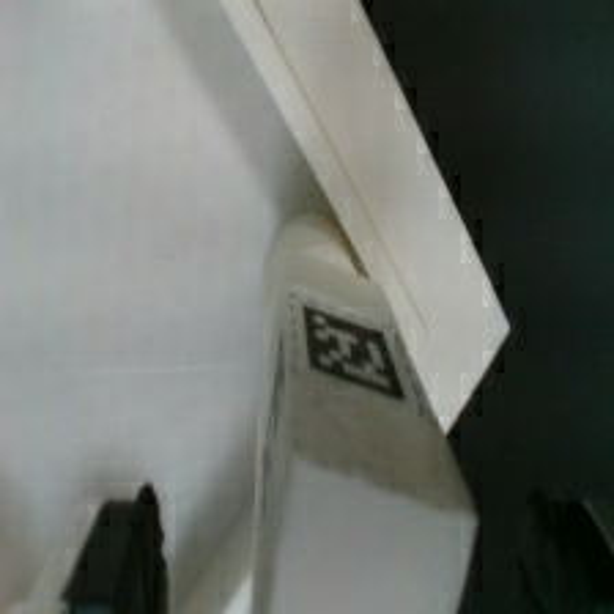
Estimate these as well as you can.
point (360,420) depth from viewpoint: 3.1 inches
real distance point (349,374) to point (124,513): 1.7 inches
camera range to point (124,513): 3.0 inches
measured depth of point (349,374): 3.5 inches
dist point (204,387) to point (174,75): 2.5 inches
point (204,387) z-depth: 6.4 inches
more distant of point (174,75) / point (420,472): point (174,75)
